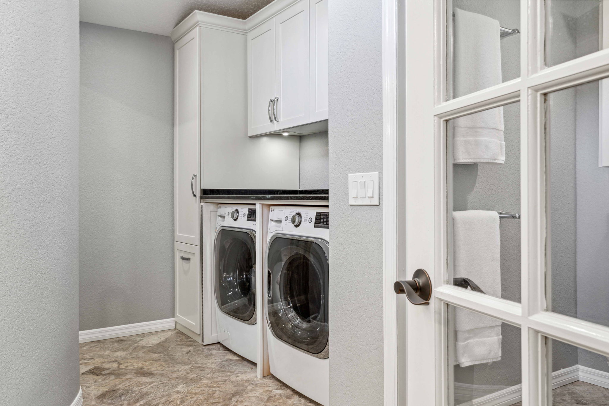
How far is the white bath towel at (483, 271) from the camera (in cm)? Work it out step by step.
Edges: (475, 209), (477, 364)
Physical size ~ 30.6 cm
Size in pixels = sqrt((477 - 475)**2 + (364 - 209)**2) = 155 px
Focal length ~ 400 px
Distance = focal length * physical size / size in pixels = 400 * 30.6 / 155 = 79.0 cm
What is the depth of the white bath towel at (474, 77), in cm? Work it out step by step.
Edges: (479, 13), (479, 163)
Physical size ~ 29.2 cm
Size in pixels = 163 - 13 = 150 px
Distance = focal length * physical size / size in pixels = 400 * 29.2 / 150 = 77.9 cm
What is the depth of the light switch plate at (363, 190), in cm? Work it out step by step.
Edges: (363, 173), (363, 205)
Physical size ~ 10.0 cm
Size in pixels = 205 - 173 = 32 px
Distance = focal length * physical size / size in pixels = 400 * 10.0 / 32 = 125.0 cm
